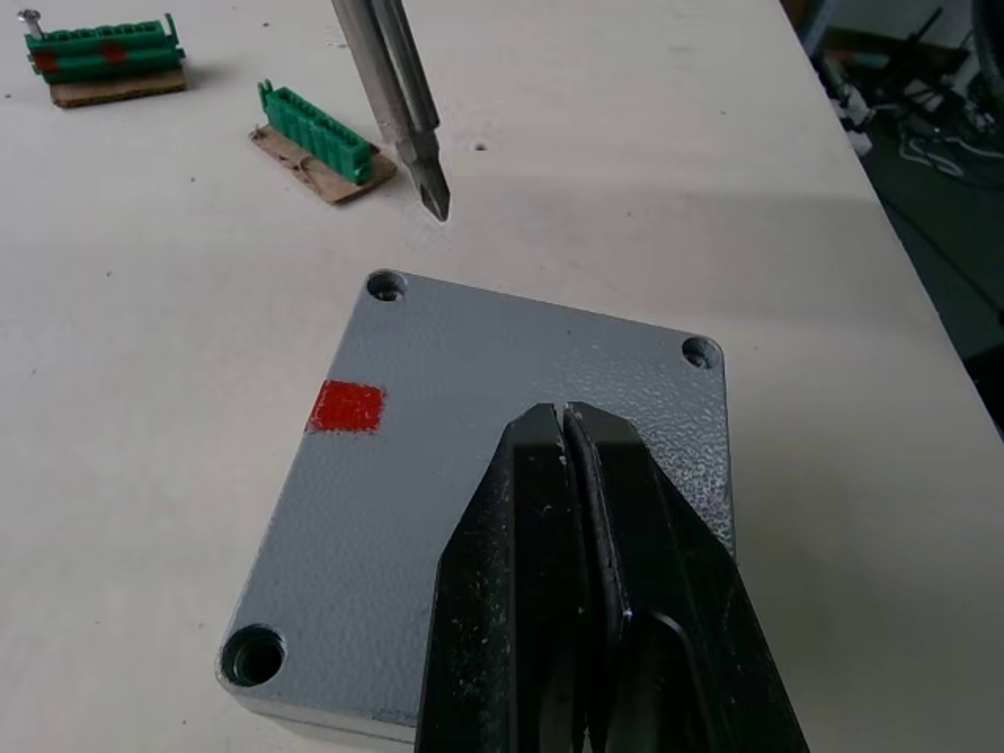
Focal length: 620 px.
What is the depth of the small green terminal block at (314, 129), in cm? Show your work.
True size ≈ 1.4 cm
Endpoints: (303, 147), (325, 115)
Size in the image = sqrt((325 - 303)^2 + (147 - 115)^2) = 39 px
Distance = focal length * true size / size in the image = 620 * 1.4 / 39 = 22.3 cm
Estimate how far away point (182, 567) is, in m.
0.137
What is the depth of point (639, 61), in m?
0.290
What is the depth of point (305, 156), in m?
0.216
